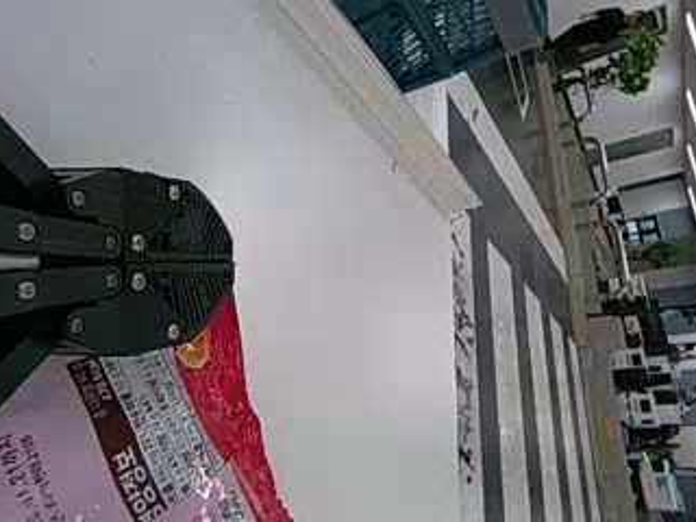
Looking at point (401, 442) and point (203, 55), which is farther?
point (401, 442)

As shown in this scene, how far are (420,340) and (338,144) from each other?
195mm

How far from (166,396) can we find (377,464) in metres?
0.19

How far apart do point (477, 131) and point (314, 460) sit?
12.225 feet

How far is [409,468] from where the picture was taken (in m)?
0.38

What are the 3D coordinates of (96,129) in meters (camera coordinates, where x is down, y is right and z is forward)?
(-0.060, -0.114, 0.221)

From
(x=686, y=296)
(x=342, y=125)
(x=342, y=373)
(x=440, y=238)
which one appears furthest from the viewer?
(x=686, y=296)

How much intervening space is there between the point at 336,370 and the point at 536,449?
3.60 metres

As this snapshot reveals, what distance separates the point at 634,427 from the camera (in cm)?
805.5

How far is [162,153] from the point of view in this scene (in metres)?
0.25

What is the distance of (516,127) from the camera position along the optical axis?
5.10 m

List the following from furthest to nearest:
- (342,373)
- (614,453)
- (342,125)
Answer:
1. (614,453)
2. (342,125)
3. (342,373)

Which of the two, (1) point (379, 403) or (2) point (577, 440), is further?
(2) point (577, 440)

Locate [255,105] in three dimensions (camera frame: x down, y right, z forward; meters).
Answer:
(-0.102, -0.060, 0.314)

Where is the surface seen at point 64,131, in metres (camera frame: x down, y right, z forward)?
(-0.055, -0.121, 0.209)

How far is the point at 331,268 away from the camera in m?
0.35

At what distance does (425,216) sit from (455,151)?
2.77m

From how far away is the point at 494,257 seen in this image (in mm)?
3404

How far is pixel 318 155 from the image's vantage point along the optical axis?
36.2 centimetres

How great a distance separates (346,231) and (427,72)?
0.20 meters

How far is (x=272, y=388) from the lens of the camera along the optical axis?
0.28 meters

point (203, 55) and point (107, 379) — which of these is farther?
point (203, 55)

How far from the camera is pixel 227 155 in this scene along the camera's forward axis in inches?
11.20
